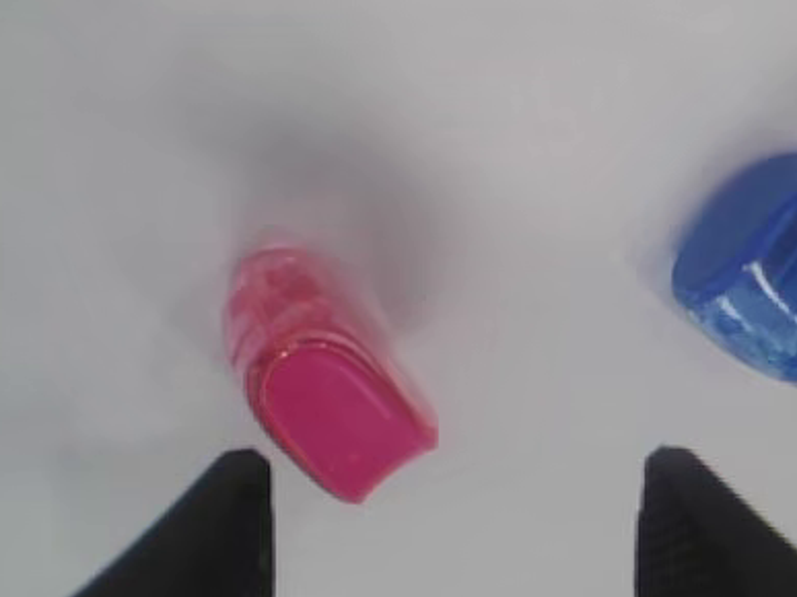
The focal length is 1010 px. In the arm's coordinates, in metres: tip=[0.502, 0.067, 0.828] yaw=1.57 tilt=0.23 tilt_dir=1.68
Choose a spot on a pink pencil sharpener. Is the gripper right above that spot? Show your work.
Pink pencil sharpener: at (330, 394)
Spot straight below the gripper: (408, 400)
Gap right in the image ≈ -0.012 m
Gap up in the image ≈ 0.004 m
Image right, in the arm's axes = (cos(yaw), sin(yaw)) = (cos(1.57), sin(1.57)) = (0.001, 1.000)
Image up, in the arm's axes = (-sin(yaw), cos(yaw)) = (-1.000, 0.001)
Move = gap right × image right + gap up × image up = -0.012 × (0.001, 1.000) + 0.004 × (-1.000, 0.001) = (-0.004, -0.012) m
Target = tip + move = (0.502, 0.067) + (-0.004, -0.012) = (0.498, 0.055) m
Distance to move = √((-0.004)² + (-0.012)²) = 0.013 m
Lined up (within 0.02 m)? 0.013 < 0.02, so yes
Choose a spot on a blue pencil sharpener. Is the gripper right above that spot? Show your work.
Blue pencil sharpener: at (793, 270)
Spot straight below the gripper: (408, 400)
Gap right in the image ≈ 0.072 m
Gap up in the image ≈ 0.009 m
Image right, in the arm's axes = (cos(yaw), sin(yaw)) = (cos(1.57), sin(1.57)) = (0.001, 1.000)
Image up, in the arm's axes = (-sin(yaw), cos(yaw)) = (-1.000, 0.001)
Move = gap right × image right + gap up × image up = 0.072 × (0.001, 1.000) + 0.009 × (-1.000, 0.001) = (-0.009, 0.072) m
Target = tip + move = (0.502, 0.067) + (-0.009, 0.072) = (0.493, 0.139) m
Distance to move = √((-0.009)² + 0.072²) = 0.073 m
Lined up (within 0.02 m)? 0.073 ≥ 0.02, so no
